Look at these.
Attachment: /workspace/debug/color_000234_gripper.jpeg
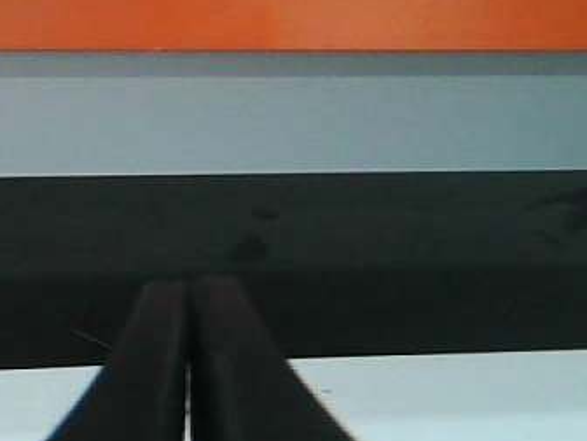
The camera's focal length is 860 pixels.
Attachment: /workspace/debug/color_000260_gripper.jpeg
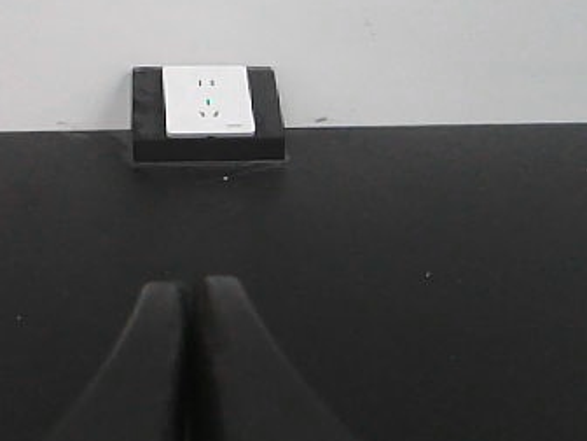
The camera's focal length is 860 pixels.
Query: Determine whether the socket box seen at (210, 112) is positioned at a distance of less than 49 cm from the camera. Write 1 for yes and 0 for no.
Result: 0
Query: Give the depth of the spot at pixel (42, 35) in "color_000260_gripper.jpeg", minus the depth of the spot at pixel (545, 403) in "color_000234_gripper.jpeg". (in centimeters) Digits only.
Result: 55.0
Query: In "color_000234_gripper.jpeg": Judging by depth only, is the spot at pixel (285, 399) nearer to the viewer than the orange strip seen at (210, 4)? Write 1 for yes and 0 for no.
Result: 1
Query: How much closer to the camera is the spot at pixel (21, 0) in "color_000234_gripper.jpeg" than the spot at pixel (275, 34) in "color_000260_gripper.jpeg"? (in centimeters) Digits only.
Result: 67.6
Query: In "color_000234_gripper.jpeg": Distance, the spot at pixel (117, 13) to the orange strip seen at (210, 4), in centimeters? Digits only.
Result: 2.2
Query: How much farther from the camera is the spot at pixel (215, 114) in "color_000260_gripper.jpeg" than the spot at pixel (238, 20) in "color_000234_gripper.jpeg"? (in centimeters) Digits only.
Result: 61.4
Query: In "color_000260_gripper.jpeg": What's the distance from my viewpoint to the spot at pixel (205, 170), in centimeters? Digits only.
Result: 79.4
